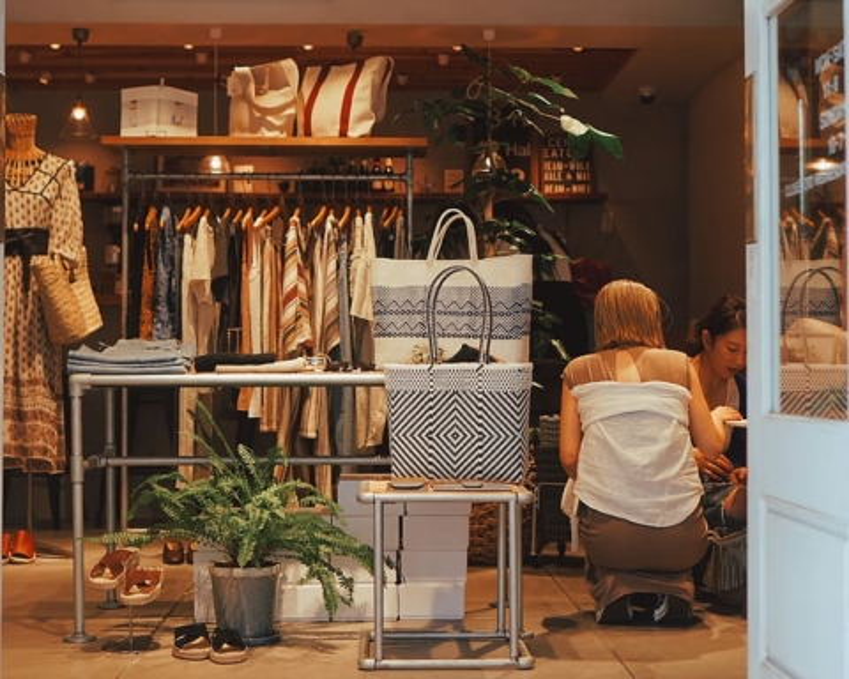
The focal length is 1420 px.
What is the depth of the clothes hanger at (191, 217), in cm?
662.5
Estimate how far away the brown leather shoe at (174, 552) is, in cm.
617.6
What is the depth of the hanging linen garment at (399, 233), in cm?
643.4
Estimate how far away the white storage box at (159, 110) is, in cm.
633.6
